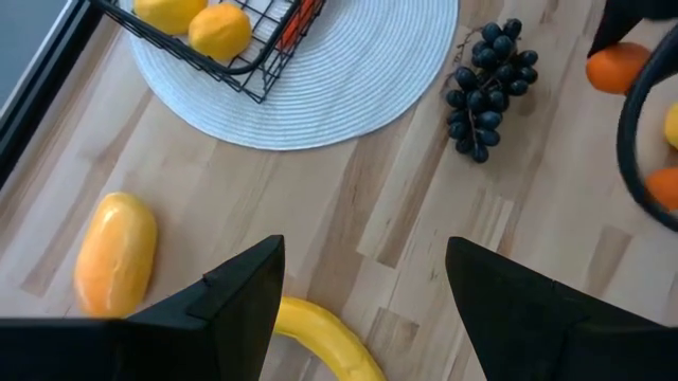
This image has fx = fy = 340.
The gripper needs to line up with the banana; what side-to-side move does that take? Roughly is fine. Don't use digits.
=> left four centimetres
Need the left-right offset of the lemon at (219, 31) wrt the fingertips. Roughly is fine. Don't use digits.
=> left thirteen centimetres
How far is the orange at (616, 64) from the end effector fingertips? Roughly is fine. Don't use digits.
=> twenty-eight centimetres
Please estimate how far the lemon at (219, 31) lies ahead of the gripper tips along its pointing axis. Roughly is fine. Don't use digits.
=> twenty-seven centimetres
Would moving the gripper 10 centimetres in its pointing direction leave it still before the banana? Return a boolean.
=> true
